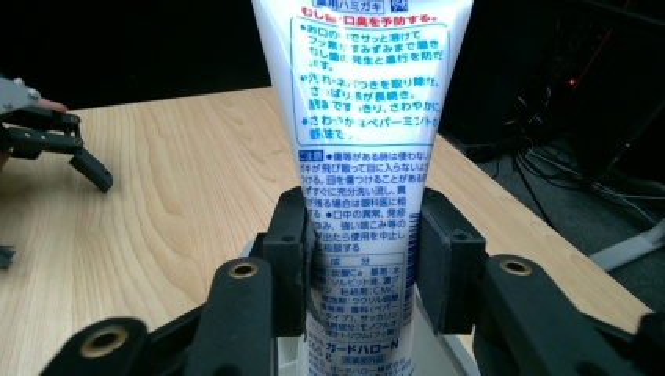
Compute the depth of point (479, 72) in camera coordinates. I need it in meters. Reply in plain English. Answer: Point (479, 72) is at a depth of 1.481 m.
Need to know if point (576, 235) is further from the camera than the tube @ (361, 148). Answer yes or no. Answer: yes
Compute the depth of point (617, 179) in camera coordinates. I need it in meters. Reply in plain English. Answer: From where the picture was taken, point (617, 179) is about 1.605 m away.
closer to camera: point (446, 28) or point (486, 209)? Reply in plain English. Answer: Measured from the camera, the closer of point (446, 28) and point (486, 209) is point (446, 28).
Can you tell how far point (452, 24) is from the camera? I need it in meters. Reply in plain English. Answer: From where the picture was taken, point (452, 24) is about 0.075 m away.
Looking at this photo, what's the depth of point (414, 35)? I need it in meters. Reply in plain English. Answer: The distance between the lens and point (414, 35) is 0.075 m.
